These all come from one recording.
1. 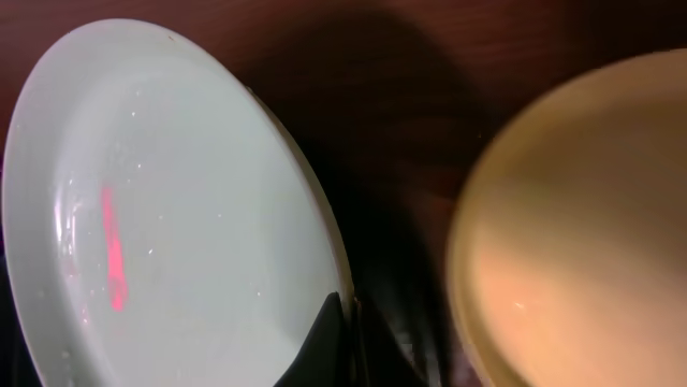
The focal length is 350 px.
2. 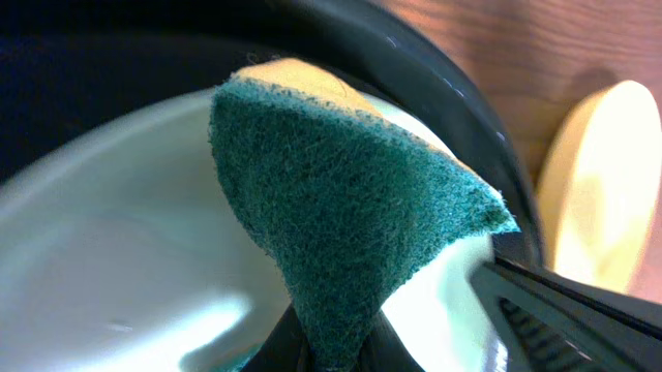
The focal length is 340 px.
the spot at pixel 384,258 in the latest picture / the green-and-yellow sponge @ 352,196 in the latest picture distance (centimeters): 1.4
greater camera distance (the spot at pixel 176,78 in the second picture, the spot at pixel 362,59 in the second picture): spot at pixel 362,59 in the second picture
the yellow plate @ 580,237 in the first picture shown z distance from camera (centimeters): 15.9
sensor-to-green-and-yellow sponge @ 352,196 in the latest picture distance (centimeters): 6.5
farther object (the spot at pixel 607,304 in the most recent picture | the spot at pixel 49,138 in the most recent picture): spot at pixel 607,304 in the most recent picture
